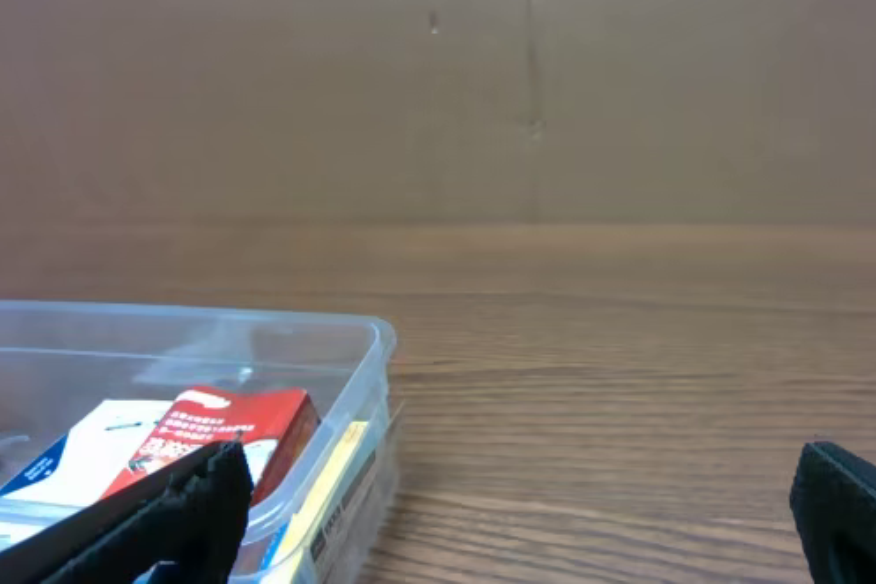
How far must you still advance to be level with the box located at [50, 355], in centimeters? Round it. Spell it out.
twenty-two centimetres
Where's the box located at [50, 355] relative to the claw, left or right?
left
